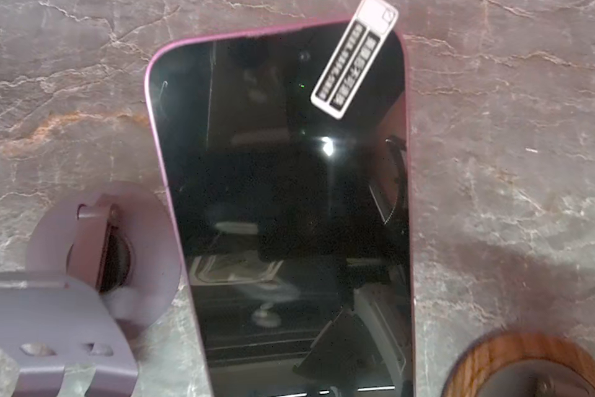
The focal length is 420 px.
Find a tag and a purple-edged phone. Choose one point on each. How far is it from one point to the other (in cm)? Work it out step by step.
Tag: at (373, 20), depth ~ 10.9 cm
Purple-edged phone: at (286, 180), depth ~ 12.0 cm
Gap across the image ~ 4.4 cm
Depth gap = 12.0 - 10.9 = 1.1 cm
Distance = sqrt(gap across the image**2 + depth gap**2) = sqrt(4.4**2 + 1.1**2) = 4.5 cm
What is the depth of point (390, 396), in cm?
14.9
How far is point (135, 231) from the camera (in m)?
0.235
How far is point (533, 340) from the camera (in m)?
0.211
